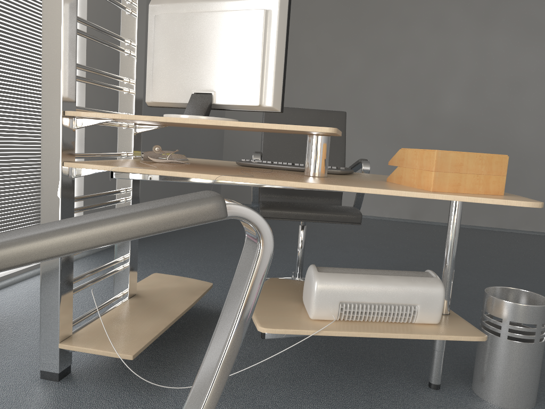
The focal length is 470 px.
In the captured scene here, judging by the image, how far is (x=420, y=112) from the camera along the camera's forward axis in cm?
558

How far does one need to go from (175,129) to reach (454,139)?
10.6 ft

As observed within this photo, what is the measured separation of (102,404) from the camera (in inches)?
57.4

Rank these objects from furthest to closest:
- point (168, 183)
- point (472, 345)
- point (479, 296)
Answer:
point (168, 183), point (479, 296), point (472, 345)

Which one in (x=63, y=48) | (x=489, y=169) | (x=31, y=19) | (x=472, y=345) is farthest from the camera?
(x=31, y=19)

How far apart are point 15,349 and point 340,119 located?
1.96 meters

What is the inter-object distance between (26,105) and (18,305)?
1.11 m

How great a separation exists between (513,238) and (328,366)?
13.3 ft

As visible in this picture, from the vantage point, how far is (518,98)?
5364 mm

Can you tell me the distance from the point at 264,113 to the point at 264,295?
130 cm

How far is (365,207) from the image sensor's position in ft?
19.1

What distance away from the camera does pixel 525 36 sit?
5.28 metres

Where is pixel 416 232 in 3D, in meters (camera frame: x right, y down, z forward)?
(1.52, 0.30, 4.99)

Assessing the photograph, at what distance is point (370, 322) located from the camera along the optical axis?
153cm

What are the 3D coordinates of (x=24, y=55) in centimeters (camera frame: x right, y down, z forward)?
(-134, -81, 255)

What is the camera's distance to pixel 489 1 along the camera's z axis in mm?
5308

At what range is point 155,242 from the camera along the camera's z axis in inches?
146

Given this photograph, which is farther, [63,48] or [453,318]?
[453,318]

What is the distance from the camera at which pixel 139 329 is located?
66.9 inches

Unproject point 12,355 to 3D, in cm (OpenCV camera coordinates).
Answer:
(-95, 55, 173)

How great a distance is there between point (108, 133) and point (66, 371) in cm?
208

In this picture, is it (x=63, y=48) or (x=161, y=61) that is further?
(x=161, y=61)

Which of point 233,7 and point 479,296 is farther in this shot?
point 479,296
